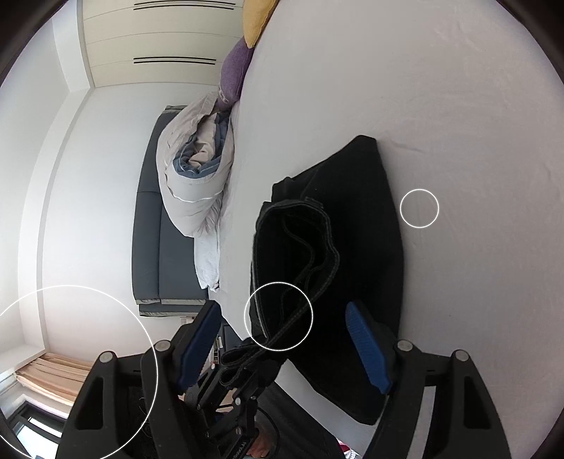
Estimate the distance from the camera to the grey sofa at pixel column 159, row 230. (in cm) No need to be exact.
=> 156 centimeters
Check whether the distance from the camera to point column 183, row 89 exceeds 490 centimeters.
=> no
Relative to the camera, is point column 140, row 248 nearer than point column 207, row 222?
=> no
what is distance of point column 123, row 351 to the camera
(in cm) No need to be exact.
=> 139 centimeters
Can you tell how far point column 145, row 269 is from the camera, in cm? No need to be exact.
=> 148 centimeters
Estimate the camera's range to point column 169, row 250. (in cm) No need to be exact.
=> 157 centimeters
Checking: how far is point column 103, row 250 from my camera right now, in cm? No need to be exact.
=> 144 centimeters
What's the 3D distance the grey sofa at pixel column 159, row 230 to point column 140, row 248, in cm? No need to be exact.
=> 22 centimeters
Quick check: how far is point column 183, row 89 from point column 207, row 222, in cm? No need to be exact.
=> 213 centimeters
